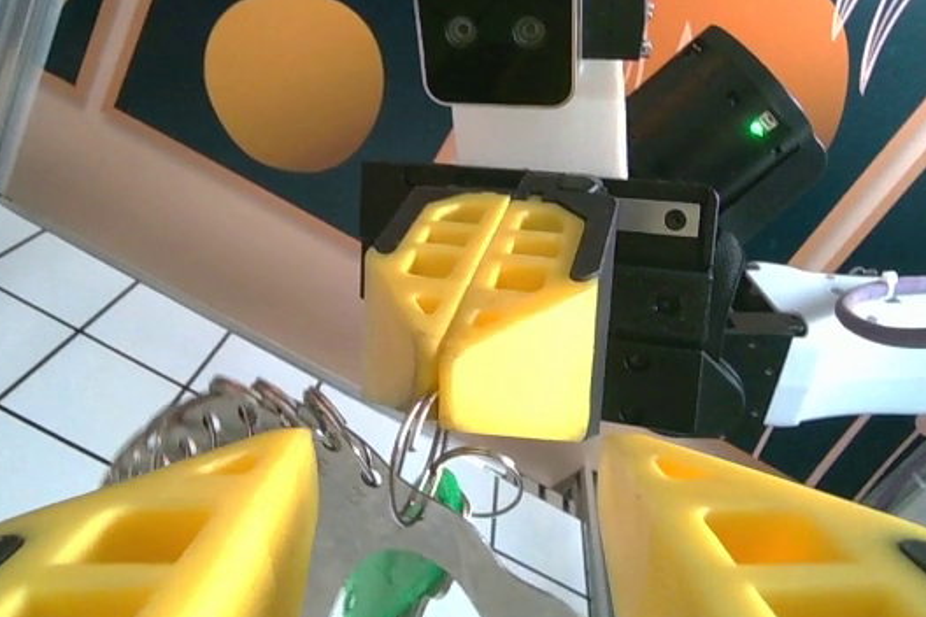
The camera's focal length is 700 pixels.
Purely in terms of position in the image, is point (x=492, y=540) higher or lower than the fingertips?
lower
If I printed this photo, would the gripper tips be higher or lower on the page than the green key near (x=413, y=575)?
higher
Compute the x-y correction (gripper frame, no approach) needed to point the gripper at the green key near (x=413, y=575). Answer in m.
left by 0.008 and down by 0.048
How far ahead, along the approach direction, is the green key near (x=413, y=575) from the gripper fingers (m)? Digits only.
0.018
